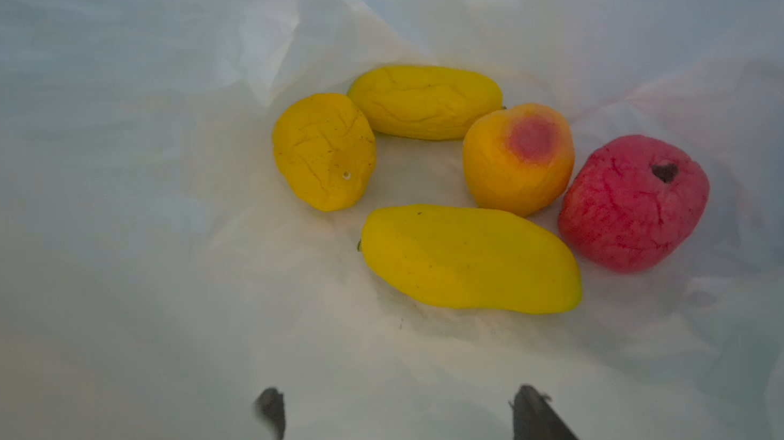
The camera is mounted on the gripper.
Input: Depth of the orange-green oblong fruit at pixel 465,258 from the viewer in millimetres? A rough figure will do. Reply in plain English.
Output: From the viewpoint of this photo, the orange-green oblong fruit at pixel 465,258 is 198 millimetres away.
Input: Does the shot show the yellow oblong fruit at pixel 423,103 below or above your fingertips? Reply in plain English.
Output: The yellow oblong fruit at pixel 423,103 appears above the fingertips in the shot.
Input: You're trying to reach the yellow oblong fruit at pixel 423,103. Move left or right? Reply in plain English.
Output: Horizontally, the yellow oblong fruit at pixel 423,103 is offset from the gripper to the right.
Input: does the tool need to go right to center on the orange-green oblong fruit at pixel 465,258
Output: Yes
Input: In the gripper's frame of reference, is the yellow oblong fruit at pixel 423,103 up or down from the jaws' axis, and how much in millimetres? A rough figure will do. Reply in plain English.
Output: For the arm to point straight at the yellow oblong fruit at pixel 423,103, its up/down shift in the gripper's own frame is 32 millimetres up.
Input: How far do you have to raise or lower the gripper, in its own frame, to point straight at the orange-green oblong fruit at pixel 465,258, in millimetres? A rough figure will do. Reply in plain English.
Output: The TCP, moving up or down in the gripper's frame to center on the orange-green oblong fruit at pixel 465,258, needs to go 28 millimetres down.
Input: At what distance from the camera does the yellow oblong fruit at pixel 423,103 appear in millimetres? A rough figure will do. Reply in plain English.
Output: The yellow oblong fruit at pixel 423,103 sits 254 millimetres from the camera.
